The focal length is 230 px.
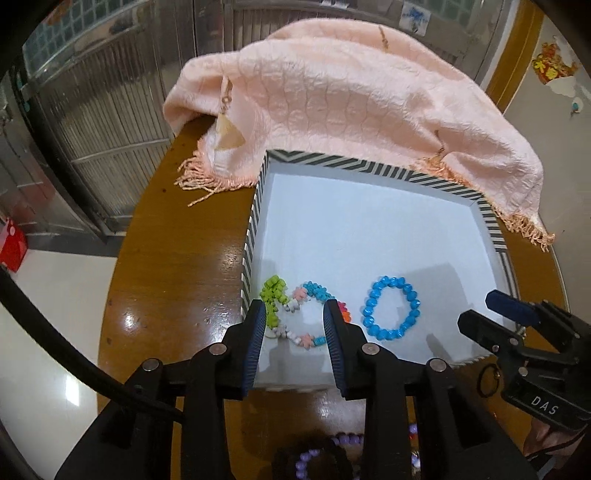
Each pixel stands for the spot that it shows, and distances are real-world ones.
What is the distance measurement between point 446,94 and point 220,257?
0.461 m

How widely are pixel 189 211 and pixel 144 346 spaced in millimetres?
150

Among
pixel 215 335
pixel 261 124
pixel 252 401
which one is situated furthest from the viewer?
pixel 261 124

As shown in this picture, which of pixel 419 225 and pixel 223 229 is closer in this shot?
pixel 223 229

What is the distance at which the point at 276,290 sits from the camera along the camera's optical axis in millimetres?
184

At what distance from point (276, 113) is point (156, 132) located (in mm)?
564

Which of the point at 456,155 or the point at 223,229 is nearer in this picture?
the point at 223,229

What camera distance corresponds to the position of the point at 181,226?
221mm

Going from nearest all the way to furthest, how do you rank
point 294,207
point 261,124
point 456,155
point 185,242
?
point 185,242, point 294,207, point 261,124, point 456,155

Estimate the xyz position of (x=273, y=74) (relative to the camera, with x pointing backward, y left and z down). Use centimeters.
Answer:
(-22.2, 2.8, -21.7)

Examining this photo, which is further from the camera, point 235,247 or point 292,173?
point 292,173

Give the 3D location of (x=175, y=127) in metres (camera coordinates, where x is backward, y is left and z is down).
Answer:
(-0.325, 0.217, -0.217)

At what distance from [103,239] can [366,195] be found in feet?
4.764

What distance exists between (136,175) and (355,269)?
0.945m

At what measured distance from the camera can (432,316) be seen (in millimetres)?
196

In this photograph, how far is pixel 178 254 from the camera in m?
0.205

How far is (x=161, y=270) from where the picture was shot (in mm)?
196

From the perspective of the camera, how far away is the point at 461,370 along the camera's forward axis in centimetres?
16.9

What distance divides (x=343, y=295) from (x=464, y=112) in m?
0.363

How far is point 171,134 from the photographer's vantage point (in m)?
0.593

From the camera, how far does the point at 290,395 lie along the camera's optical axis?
15.7 centimetres

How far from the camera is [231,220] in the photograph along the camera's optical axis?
9.04 inches

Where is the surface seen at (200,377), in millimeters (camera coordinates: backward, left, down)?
(-61, 32, 43)
